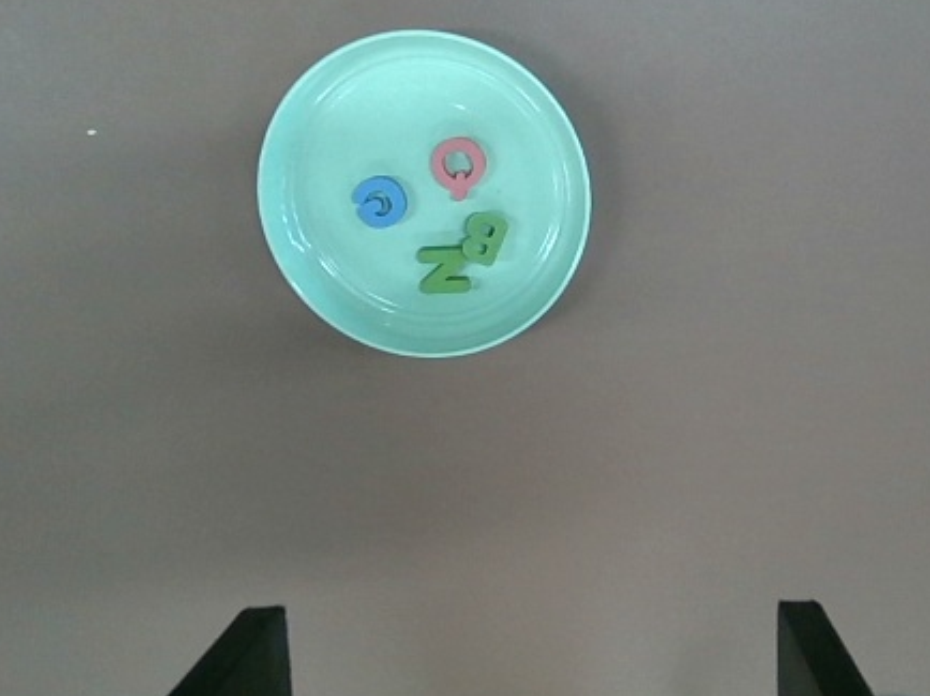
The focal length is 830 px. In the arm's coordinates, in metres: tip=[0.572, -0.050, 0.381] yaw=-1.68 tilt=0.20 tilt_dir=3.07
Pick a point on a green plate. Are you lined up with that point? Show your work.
Green plate: pixel (427, 200)
Where the gripper would land: (559, 225)
Offset right in the picture ~ -0.082 m
Offset up in the picture ~ 0.016 m
Picture right, in the arm's axes = (cos(yaw), sin(yaw)) = (cos(-1.68), sin(-1.68)) = (-0.109, -0.994)
Picture up, in the arm's axes = (-sin(yaw), cos(yaw)) = (0.994, -0.109)
Move = offset right * picture right + offset up * picture up = -0.082 * (-0.109, -0.994) + 0.016 * (0.994, -0.109) = (0.025, 0.080) m
Goal = tip + move = (0.572, -0.050) + (0.025, 0.080) = (0.597, 0.030) m
Distance to move = sqrt(0.025**2 + 0.080**2) = 0.084 m
Lined up (within 0.02 m)? 0.084 >= 0.02, so no
